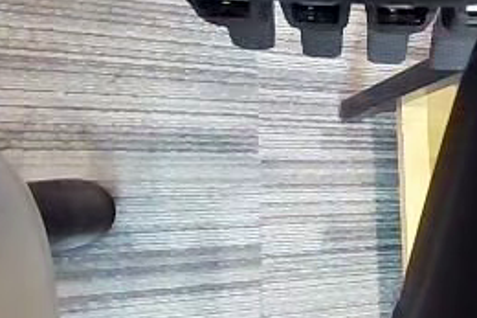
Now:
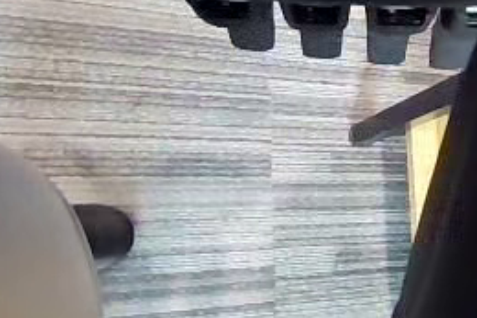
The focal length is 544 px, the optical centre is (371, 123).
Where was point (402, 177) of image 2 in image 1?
[392, 154]
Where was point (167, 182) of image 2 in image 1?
[150, 158]
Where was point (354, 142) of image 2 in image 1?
[344, 118]
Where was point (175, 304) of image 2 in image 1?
[158, 281]
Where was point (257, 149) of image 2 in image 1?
[244, 125]
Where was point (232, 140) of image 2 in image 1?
[217, 115]
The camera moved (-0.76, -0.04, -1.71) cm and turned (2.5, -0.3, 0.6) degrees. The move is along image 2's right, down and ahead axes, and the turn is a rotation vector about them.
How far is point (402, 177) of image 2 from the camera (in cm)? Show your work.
Same point in image 1: (392, 154)
Lens distortion: small
Corrected for the turn = (392, 154) rotated by (-2.5, 0.3, -0.6) degrees = (395, 178)
Parallax in x = 395 − 402 = -7 px, too small to triangulate
Estimated depth ≈ 66.5 cm
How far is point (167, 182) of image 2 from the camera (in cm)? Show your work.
Same point in image 1: (150, 158)
Lens distortion: small
Corrected for the turn = (150, 158) rotated by (-2.5, 0.3, -0.6) degrees = (153, 184)
Parallax in x = 153 − 167 = -14 px
Pixels from centre = 153 − 371 = -218 px
Depth = (focal length × move right − pixels from centre × move ahead) ÷ parallax = (544 × (-0.76) − (-218) × (-1.71)) ÷ (-14) = (-413.44 − 372.78) ÷ (-14) = -786.22 ÷ (-14) = 56.2 cm
